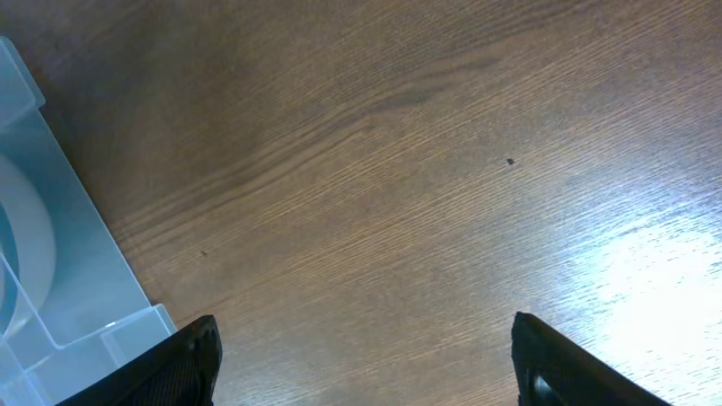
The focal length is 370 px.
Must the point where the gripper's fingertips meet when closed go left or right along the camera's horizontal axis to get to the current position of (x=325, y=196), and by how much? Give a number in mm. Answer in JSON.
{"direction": "left", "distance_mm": 25}

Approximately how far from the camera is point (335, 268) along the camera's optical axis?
0.297 meters

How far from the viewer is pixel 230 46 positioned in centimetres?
28.9

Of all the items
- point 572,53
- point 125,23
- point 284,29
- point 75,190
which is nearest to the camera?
point 572,53

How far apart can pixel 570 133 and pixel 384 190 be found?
139 mm

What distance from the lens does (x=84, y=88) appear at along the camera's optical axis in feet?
1.031

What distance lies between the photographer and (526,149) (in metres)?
0.264

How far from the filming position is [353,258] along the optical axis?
294 millimetres

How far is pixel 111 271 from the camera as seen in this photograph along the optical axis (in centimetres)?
33.1

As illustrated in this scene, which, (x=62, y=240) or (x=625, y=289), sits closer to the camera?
(x=625, y=289)

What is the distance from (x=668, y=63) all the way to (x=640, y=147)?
0.057m

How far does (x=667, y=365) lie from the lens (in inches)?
10.46

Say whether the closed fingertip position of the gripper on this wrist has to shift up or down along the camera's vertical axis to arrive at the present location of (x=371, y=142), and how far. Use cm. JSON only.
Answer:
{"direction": "up", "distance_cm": 8.0}

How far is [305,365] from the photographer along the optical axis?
312mm

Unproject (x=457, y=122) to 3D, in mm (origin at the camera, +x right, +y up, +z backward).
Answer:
(73, 58, -269)

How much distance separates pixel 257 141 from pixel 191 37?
0.328 feet

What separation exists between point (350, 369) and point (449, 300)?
102mm

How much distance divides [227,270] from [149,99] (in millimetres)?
158

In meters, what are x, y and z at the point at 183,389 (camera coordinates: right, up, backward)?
(-0.039, -0.042, -0.081)

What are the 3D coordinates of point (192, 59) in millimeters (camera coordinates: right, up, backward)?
(-134, 116, -296)

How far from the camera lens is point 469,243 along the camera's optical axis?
0.912ft

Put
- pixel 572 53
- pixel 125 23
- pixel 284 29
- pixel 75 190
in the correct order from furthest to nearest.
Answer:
pixel 75 190 → pixel 125 23 → pixel 284 29 → pixel 572 53

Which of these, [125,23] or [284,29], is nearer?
[284,29]

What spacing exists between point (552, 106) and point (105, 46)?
36.0cm

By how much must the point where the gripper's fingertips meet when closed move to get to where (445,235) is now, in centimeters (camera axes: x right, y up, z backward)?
(6.7, 0.9, -18.6)

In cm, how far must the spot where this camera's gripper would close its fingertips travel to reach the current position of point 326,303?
21.5
